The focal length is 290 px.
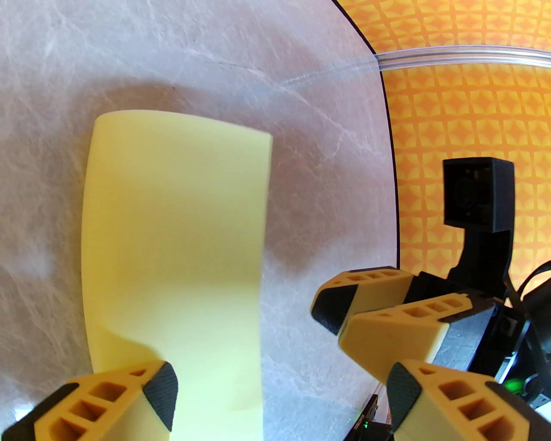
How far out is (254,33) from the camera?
0.597ft

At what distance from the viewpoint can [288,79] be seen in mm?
222

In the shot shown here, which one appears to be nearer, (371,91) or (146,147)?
(146,147)

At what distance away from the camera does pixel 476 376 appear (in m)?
0.064

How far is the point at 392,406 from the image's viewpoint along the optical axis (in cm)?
8.2

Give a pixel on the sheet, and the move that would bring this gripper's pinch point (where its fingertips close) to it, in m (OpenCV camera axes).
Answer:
(172, 259), offset (-0.031, -0.036, 0.007)

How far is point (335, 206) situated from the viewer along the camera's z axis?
0.296 m

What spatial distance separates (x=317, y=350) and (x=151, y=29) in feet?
0.963

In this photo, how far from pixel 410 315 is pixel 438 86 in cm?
66.7

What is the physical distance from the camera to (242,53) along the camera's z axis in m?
0.173

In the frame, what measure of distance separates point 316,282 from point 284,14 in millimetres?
262

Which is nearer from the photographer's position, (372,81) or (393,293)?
(393,293)

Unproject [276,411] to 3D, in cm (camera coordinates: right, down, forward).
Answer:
(0.2, 15.2, 21.0)

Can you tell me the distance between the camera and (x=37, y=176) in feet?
0.253

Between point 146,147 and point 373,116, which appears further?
point 373,116

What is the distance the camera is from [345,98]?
0.337 metres

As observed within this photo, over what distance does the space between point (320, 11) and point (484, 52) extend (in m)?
0.470

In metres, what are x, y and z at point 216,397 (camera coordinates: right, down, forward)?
(-0.025, 0.071, 0.108)
